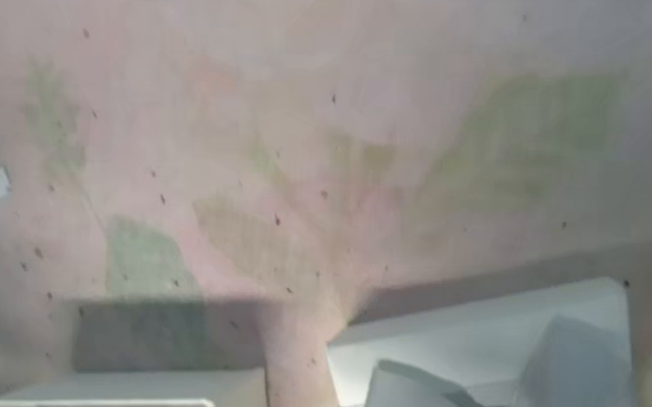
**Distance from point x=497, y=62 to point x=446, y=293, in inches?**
Just about 2.3 inches.

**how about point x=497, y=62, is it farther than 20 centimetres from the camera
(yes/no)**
No.

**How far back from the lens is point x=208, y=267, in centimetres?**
Roughly 18.1 centimetres from the viewpoint.

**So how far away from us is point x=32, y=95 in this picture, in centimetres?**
It's about 20.2 centimetres away.

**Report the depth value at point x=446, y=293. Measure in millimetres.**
It's about 156 millimetres away.

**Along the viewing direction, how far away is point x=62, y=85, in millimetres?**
Maybe 198 millimetres.

